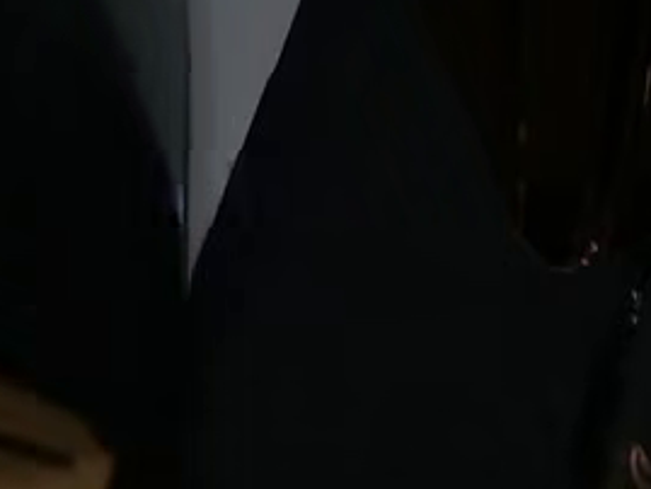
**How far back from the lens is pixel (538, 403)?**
62.3 cm

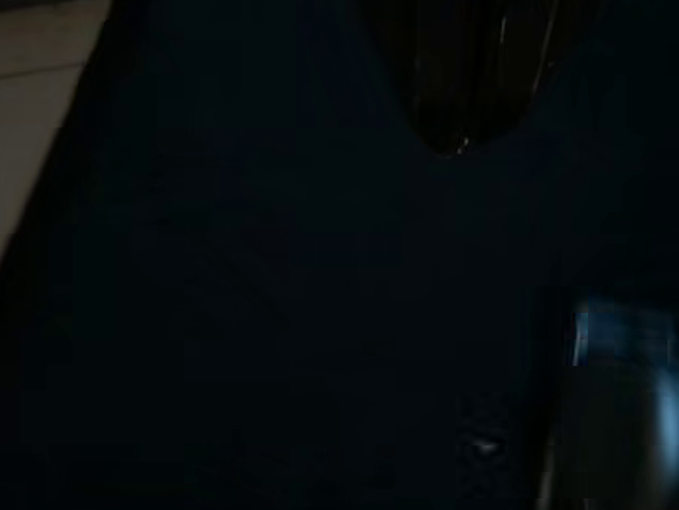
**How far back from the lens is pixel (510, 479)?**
52.0 cm

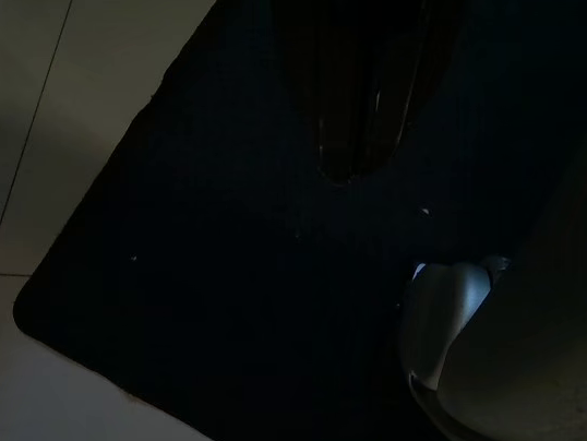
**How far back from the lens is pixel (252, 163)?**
65.6 cm

